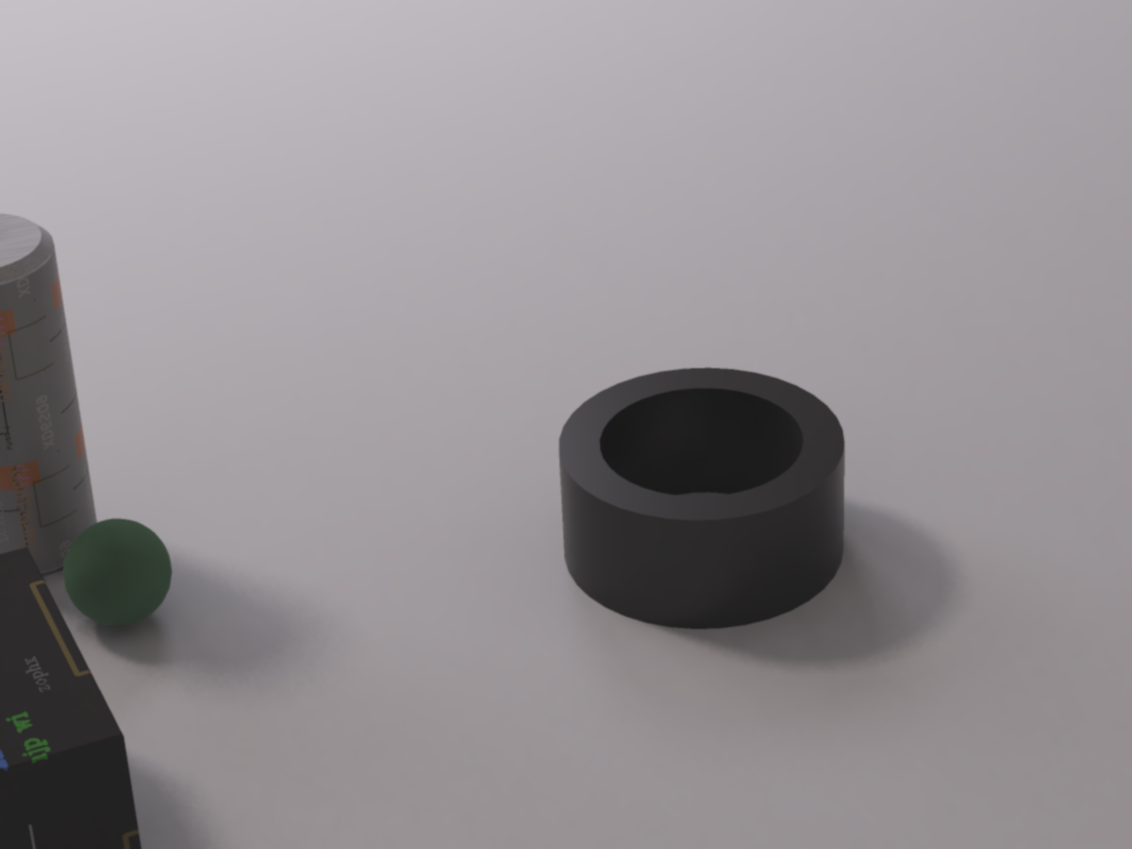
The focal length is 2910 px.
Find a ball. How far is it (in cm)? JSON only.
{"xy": [117, 572], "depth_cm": 105.8}
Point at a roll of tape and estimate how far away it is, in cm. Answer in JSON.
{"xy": [703, 538], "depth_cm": 104.4}
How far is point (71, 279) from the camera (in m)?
1.313
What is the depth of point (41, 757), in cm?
89.8
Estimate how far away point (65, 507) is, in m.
1.100
